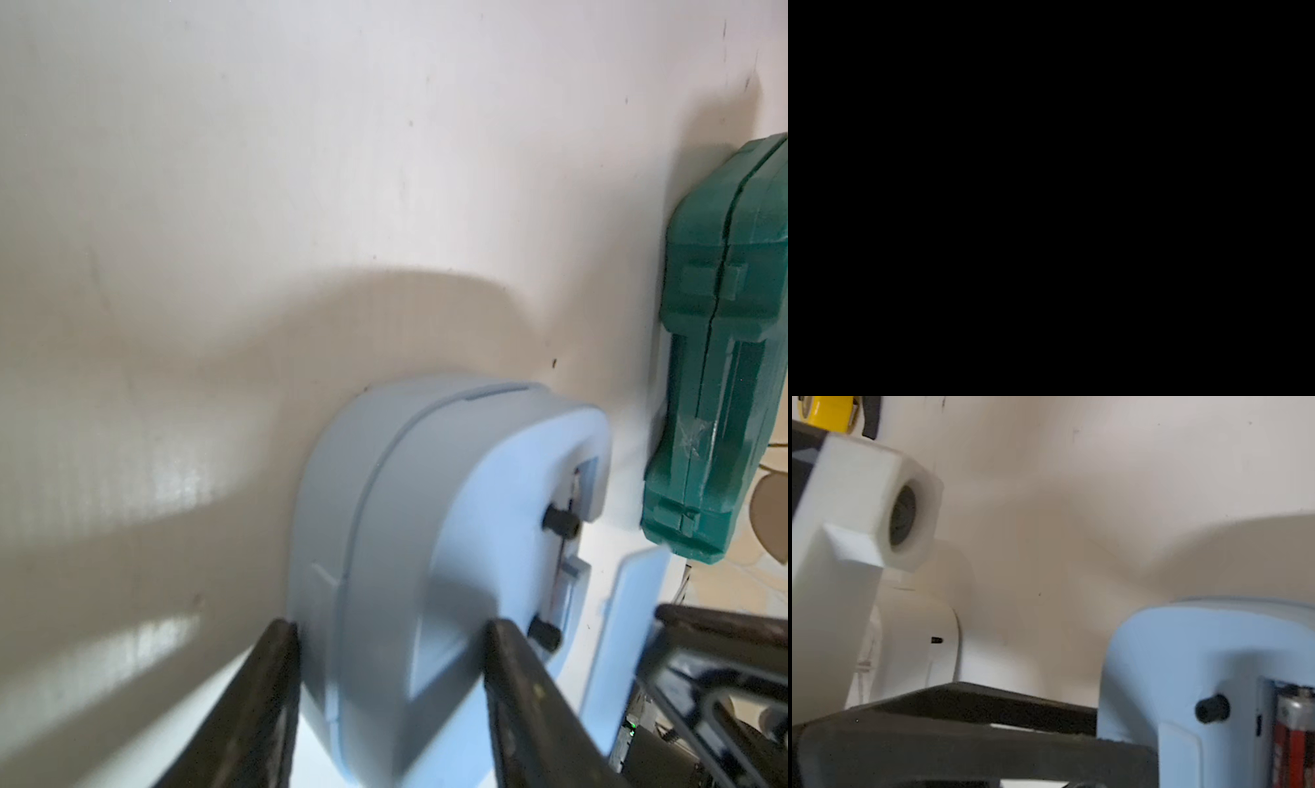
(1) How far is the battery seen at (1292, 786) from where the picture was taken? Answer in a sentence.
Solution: The depth of the battery seen at (1292, 786) is 10 cm.
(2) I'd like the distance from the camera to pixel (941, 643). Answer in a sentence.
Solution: From the lens, pixel (941, 643) is about 29 cm away.
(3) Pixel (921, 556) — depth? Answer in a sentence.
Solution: The image puts pixel (921, 556) at a depth of 18 cm.
